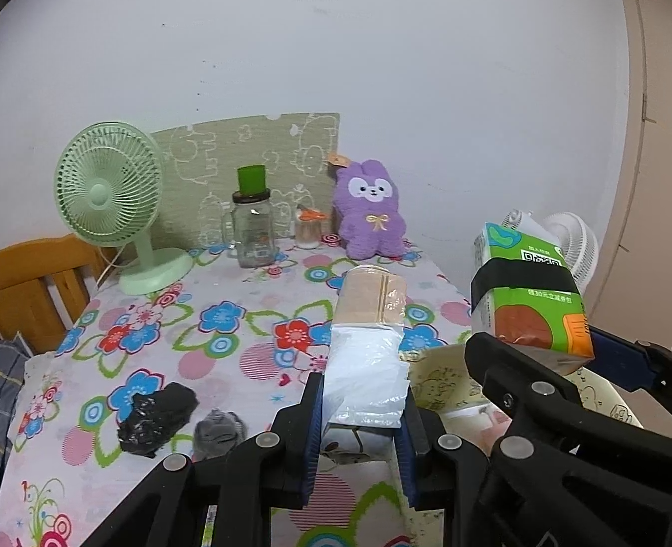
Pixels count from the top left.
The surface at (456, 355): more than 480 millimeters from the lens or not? No.
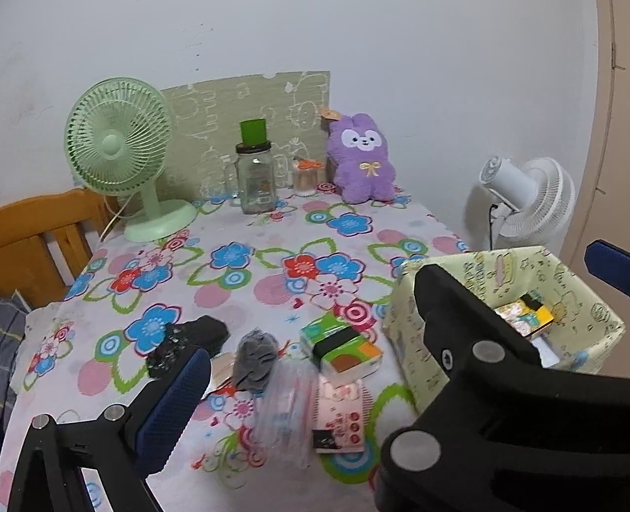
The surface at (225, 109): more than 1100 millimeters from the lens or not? No.
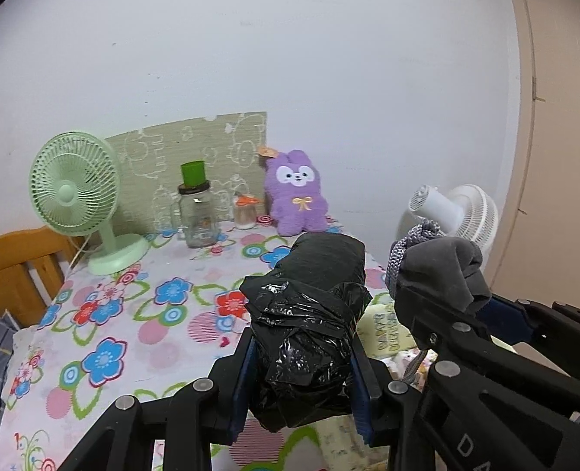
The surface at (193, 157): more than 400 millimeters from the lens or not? Yes.
